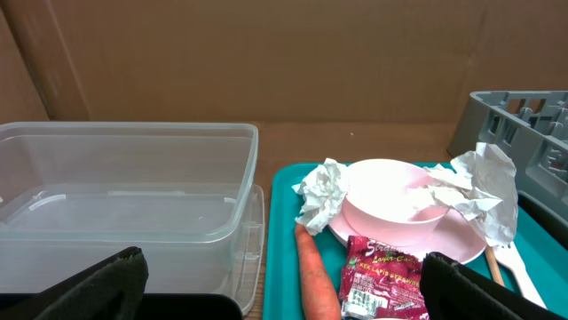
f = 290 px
The side of the image the carrot must move toward to reach the teal tray at pixel (543, 252) is the right.
Seen from the camera, the offset of the teal tray at pixel (543, 252) from the pale pink plate at pixel (454, 240) is 3 inches right, 0 inches down and 0 inches back.
From the camera's view, relative to the carrot, the white napkin at pixel (476, 190) is on the right.
For the pale pink plate at pixel (454, 240) versus the carrot in the camera frame, the vertical direction is up.
